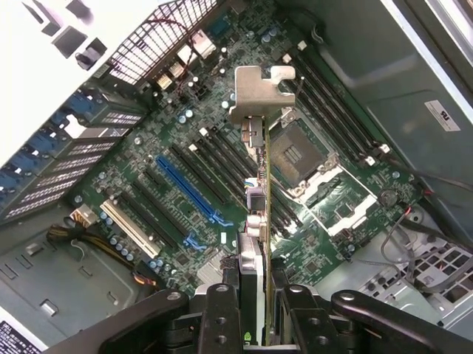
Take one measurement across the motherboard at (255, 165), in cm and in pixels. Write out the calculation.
Physical size ≈ 30.7 cm
Edges: (149, 266), (342, 84)
Size in pixels = √((342 - 149)² + (266 - 84)²) = 265 px
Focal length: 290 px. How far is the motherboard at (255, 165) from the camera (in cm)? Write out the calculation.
Distance from the camera = focal length × physical size / size in pixels = 290 × 30.7 / 265 = 33.6 cm
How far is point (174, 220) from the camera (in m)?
0.34
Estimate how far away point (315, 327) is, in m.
0.09
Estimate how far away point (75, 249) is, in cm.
30.4
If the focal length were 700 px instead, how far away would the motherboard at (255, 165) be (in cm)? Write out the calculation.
Distance from the camera = focal length × physical size / size in pixels = 700 × 30.7 / 265 = 81.1 cm
